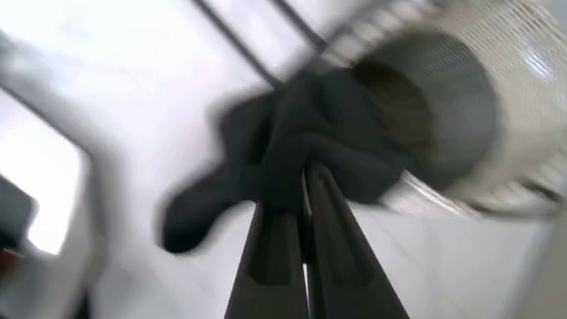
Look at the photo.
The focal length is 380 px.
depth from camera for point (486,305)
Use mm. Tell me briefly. About 1129 millimeters from the camera.
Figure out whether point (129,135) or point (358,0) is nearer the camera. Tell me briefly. Point (129,135), by the look of it.
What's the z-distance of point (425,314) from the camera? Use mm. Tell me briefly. Approximately 1036 millimeters.
